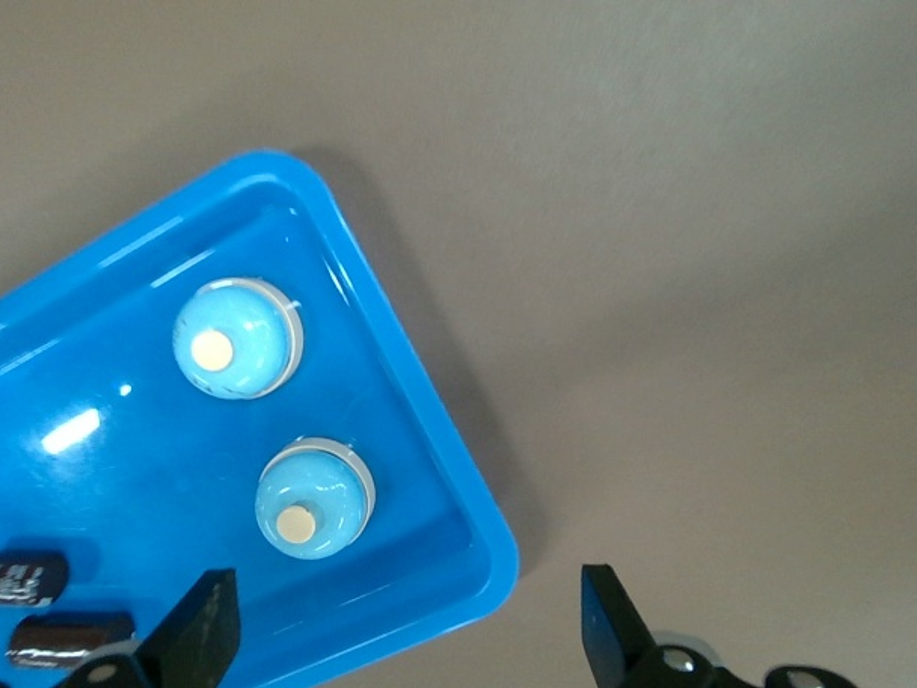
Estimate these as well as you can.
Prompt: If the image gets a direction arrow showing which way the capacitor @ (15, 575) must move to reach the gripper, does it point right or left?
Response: right

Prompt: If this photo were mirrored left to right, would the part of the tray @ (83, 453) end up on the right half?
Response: yes

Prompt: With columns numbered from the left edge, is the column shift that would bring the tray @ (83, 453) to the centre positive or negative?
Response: positive

